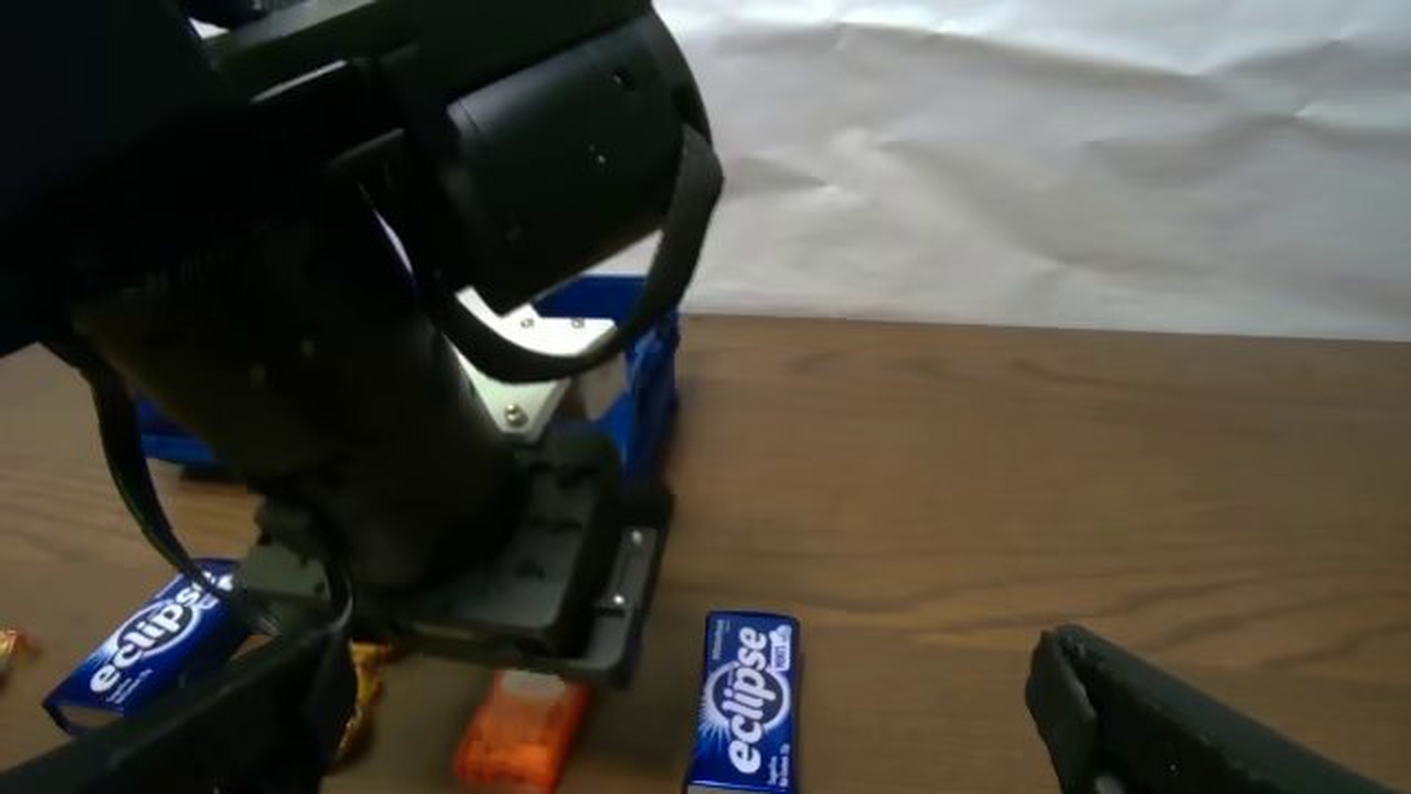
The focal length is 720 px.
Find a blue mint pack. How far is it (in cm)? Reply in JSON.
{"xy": [739, 702], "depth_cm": 26.1}
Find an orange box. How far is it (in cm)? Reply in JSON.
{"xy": [523, 728], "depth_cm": 26.3}
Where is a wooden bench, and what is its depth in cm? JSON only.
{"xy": [1059, 462], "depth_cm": 43.2}
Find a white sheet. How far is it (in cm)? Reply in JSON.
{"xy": [1059, 157], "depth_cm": 53.0}
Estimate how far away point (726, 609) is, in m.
0.33
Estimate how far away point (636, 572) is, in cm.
20.2
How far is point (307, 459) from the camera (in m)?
0.15
